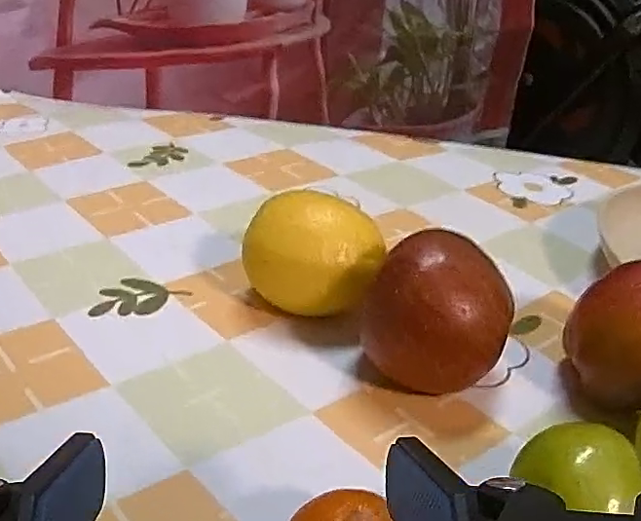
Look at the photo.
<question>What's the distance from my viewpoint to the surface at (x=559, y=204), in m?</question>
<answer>0.474 m.</answer>
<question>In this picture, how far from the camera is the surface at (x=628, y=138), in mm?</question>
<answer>1371 mm.</answer>
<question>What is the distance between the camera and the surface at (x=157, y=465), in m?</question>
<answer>0.245 m.</answer>
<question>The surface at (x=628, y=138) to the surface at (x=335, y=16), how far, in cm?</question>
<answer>68.1 cm.</answer>
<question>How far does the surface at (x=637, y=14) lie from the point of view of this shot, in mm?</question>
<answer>1252 mm.</answer>
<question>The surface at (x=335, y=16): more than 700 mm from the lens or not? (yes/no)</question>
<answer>Yes.</answer>
